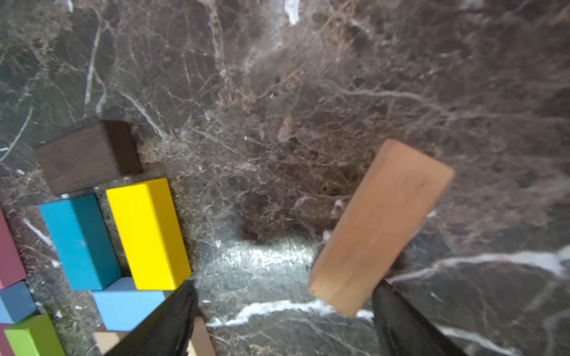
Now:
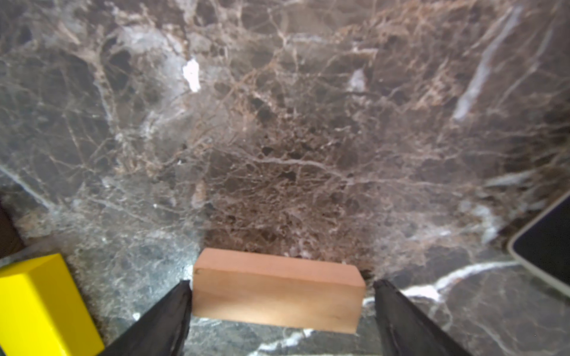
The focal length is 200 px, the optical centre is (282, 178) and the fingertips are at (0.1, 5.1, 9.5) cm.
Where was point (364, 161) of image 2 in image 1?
[473, 92]
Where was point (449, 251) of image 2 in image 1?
out of view
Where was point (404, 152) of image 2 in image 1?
[530, 80]
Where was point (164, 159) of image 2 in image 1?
[258, 92]
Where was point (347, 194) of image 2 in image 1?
[447, 131]
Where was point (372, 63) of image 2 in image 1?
out of view
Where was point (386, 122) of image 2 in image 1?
[508, 44]
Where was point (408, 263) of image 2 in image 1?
[519, 221]
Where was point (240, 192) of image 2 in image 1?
[326, 126]
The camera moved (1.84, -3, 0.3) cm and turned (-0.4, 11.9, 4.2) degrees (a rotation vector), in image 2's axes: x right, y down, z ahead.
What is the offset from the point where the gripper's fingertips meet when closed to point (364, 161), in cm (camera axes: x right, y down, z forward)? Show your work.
In image 1: (473, 92)
Lens distortion: small
Corrected for the turn = (473, 92) rotated by (0.4, -11.9, -4.2) degrees = (401, 93)
Shift in y = 93 − 161 = -68 px
Pixels from centre = 93 − 178 = -85 px
Depth = (focal length × move down − pixels from centre × move ahead) / shift = (200 × (-3) − (-85) × 0.3) / (-68) = (-600 − (-25.5)) / (-68) = -574.5 / (-68) = 8.4 cm
Right of the camera = (x − centre x) × depth / focal length = (364 − 282) × 8.4 / 200 = 3.4 cm
Down from the camera = (y − centre y) × depth / focal length = (161 − 178) × 8.4 / 200 = -0.7 cm
From the fingertips = (right, down, depth) − fingertips = (3.4, -0.7, 8.4) − (0.1, 5.1, 9.5) = (3.3, -5.8, -1.1) cm
If I closed now, would that point be between the fingertips? no
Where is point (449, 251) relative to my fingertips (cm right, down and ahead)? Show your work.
In image 1: out of view, so can't triangulate
Depth ≈ 9.7 cm
Right of the camera ≈ 8.1 cm
Down from the camera ≈ 3.3 cm
From the fingertips = (right, down, depth) − fingertips = (8.1, 3.3, 9.7) − (0.1, 5.1, 9.5) = (8.0, -1.8, 0.2) cm
If I closed now, would that point be between the fingertips? no
